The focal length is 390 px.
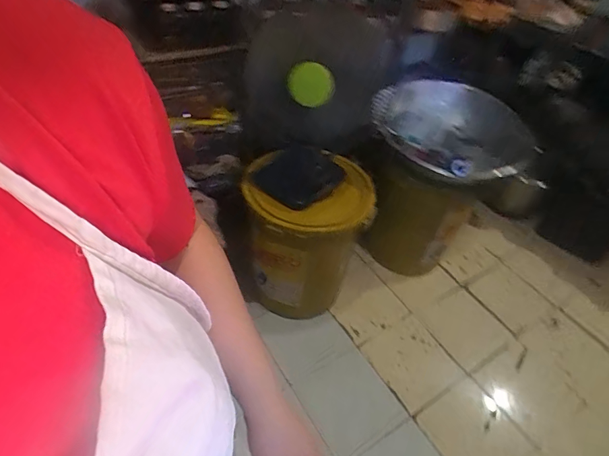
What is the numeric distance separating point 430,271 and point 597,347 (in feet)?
2.520

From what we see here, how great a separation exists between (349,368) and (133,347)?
55.95 inches

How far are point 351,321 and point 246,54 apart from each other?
1109 mm

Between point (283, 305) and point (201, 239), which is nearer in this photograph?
point (201, 239)

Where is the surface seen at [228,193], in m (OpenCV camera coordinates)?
(-0.280, -0.128, 1.455)

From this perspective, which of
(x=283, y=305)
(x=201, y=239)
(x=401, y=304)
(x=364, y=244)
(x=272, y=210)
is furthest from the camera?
(x=364, y=244)

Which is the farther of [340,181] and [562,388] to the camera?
[562,388]

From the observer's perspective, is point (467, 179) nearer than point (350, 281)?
Yes

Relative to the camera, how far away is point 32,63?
6.78 inches

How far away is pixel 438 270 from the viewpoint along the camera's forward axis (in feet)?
6.574

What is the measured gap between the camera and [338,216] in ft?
4.635

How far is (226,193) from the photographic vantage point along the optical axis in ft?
4.790

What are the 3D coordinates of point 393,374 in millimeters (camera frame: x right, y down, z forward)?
(346, 574, 1535)

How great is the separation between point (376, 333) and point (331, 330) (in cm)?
19.6

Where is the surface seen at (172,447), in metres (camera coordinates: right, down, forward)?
(-0.063, 0.105, 0.188)

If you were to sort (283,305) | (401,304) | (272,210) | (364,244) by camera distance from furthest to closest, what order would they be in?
(364,244), (401,304), (283,305), (272,210)

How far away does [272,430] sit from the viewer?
0.419 metres

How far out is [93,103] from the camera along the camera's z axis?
0.190 metres

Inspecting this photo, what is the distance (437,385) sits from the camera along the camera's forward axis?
1.479m

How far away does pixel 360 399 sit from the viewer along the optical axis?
1414 mm

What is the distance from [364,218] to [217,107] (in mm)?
689

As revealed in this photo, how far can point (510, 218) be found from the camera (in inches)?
91.95
